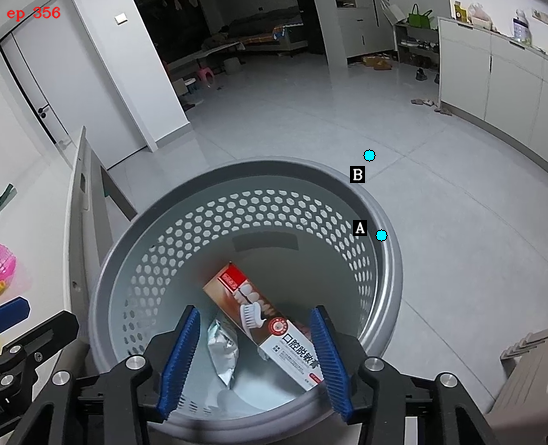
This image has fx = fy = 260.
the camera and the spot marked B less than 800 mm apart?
No
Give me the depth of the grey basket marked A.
Approximately 171 mm
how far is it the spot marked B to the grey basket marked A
Approximately 1425 mm
